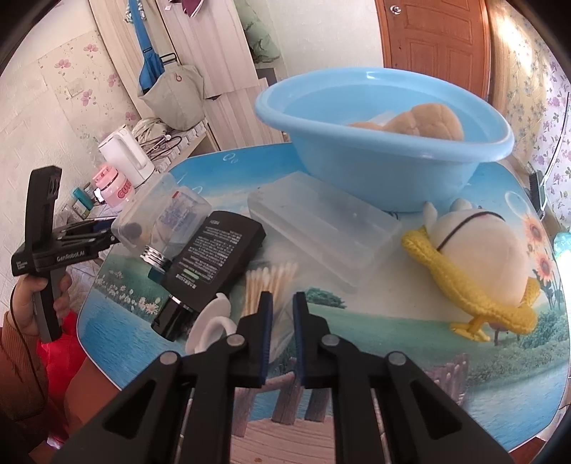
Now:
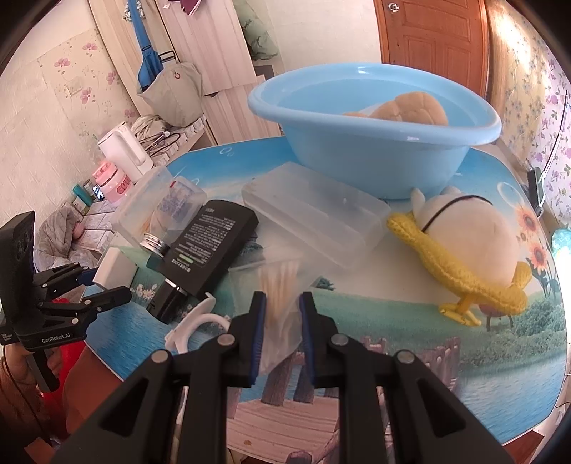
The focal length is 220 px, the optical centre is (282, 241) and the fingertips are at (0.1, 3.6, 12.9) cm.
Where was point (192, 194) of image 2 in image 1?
[196, 205]
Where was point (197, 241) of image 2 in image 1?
[203, 255]
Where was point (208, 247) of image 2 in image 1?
[214, 262]
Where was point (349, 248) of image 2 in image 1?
[359, 265]
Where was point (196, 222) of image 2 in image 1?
[200, 235]
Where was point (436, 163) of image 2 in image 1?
[448, 177]
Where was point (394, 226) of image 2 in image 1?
[409, 246]
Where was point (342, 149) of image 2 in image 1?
[356, 162]
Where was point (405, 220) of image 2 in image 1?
[420, 239]
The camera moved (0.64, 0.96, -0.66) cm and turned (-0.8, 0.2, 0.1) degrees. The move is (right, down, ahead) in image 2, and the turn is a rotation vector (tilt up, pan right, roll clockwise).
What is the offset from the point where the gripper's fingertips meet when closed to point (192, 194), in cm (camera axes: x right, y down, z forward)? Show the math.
Same point in image 1: (196, 205)
Lens distortion: small
With the camera's turn undone = (196, 205) rotated by (0.8, -0.2, -0.1) degrees = (195, 202)
Parallax in y = 202 - 194 = 8 px, too small to triangulate
Estimated depth: about 20.5 cm
Right of the camera: about -9.1 cm
Down from the camera: about -4.7 cm
From the fingertips = (right, down, depth) - fingertips = (-9.1, -4.7, 20.5) - (0.1, 3.6, 12.9) = (-9.2, -8.3, 7.6) cm
Between the fingers? no
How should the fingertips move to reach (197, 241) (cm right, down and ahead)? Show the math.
Same point in image 1: (203, 255)
Lens distortion: too large to triangulate
Estimated depth: about 17.5 cm
Right of the camera: about -7.2 cm
Down from the camera: about 0.0 cm
From the fingertips = (right, down, depth) - fingertips = (-7.2, 0.0, 17.5) - (0.1, 3.6, 12.9) = (-7.3, -3.6, 4.6) cm
Between the fingers? no
